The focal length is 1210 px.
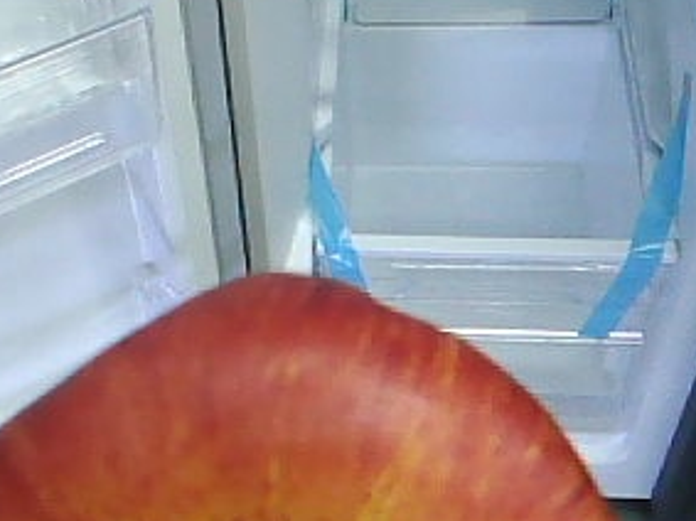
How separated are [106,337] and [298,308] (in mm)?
721

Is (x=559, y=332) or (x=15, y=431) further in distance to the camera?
(x=559, y=332)

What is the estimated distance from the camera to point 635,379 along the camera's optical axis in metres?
1.108

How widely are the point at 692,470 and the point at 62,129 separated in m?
0.702

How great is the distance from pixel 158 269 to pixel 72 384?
69.6 centimetres

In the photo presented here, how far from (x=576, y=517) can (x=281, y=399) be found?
25 mm

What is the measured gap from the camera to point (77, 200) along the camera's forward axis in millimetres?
712

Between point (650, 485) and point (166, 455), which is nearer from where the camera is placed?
point (166, 455)

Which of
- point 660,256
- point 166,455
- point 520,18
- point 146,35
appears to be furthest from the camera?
point 520,18

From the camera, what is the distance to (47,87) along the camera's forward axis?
1.877ft

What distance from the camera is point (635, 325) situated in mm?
1060

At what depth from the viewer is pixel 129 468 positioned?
0.090 meters

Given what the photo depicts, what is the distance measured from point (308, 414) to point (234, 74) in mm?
677

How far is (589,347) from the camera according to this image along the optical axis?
1.089m

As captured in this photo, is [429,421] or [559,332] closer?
[429,421]

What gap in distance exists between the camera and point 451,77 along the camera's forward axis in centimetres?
126.5

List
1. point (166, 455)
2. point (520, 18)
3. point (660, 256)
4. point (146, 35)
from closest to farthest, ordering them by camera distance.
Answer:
point (166, 455) → point (146, 35) → point (660, 256) → point (520, 18)

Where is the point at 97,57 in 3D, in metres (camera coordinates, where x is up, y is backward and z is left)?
(0.095, -0.570, 0.118)

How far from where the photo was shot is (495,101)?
4.233 ft

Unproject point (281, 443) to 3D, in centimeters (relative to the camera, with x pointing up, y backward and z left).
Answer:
(-1.4, -9.1, 0.5)

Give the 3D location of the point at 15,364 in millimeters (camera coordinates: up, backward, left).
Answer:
(-69, -786, 219)

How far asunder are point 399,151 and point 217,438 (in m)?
1.256

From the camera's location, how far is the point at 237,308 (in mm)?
100
